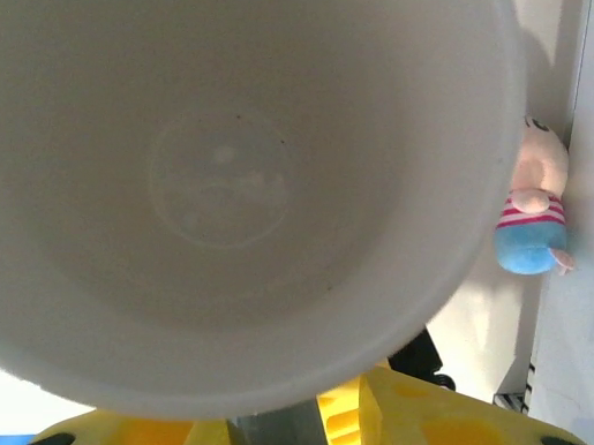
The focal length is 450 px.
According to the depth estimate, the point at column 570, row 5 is 0.493 meters from the camera.
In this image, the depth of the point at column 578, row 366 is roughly 0.455 meters.
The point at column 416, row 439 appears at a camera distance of 0.063 meters.
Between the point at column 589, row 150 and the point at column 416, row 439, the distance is 0.471 meters.
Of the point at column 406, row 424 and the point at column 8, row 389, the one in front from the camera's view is the point at column 406, row 424.
